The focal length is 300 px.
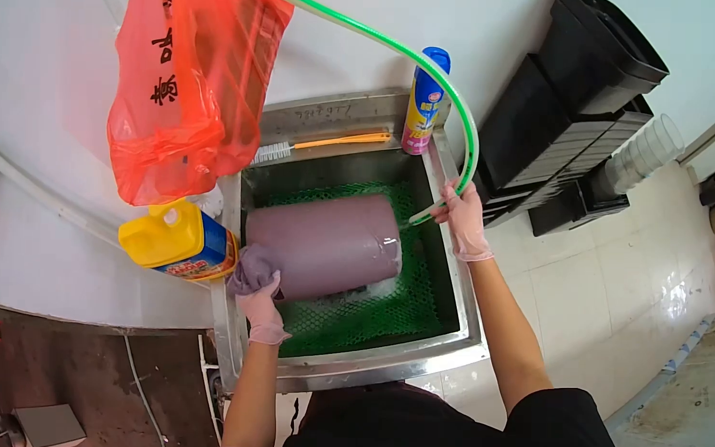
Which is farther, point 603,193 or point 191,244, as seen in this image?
point 603,193

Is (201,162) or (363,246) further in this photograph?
(363,246)

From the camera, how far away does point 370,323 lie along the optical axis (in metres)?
0.726

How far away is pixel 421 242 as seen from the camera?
2.687ft

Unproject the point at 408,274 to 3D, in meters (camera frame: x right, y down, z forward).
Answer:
(0.140, 0.143, 0.809)

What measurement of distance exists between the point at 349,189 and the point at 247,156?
0.520 metres

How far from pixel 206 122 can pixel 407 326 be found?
2.072 feet

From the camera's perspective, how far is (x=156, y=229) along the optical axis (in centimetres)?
37.6

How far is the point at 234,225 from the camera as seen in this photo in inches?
24.81

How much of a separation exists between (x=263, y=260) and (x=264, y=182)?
33.1 cm

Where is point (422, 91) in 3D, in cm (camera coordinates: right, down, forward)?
(12.3, -24.8, 51.0)

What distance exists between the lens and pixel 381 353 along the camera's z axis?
563 millimetres

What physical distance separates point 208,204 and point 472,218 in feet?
1.720

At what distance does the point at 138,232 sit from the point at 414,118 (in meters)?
0.560

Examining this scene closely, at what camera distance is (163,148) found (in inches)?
7.71

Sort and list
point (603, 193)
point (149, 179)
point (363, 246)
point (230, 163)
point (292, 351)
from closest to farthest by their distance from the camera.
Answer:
point (149, 179)
point (230, 163)
point (363, 246)
point (292, 351)
point (603, 193)

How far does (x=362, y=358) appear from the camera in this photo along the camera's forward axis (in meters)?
0.560

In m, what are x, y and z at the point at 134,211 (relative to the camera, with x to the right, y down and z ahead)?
(-0.419, -0.016, 0.442)

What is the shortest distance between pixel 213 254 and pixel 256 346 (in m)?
0.173

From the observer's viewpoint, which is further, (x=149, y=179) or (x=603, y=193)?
(x=603, y=193)

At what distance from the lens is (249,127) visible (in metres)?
0.368

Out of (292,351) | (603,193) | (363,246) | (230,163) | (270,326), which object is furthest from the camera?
(603,193)

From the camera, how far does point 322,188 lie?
0.869 metres
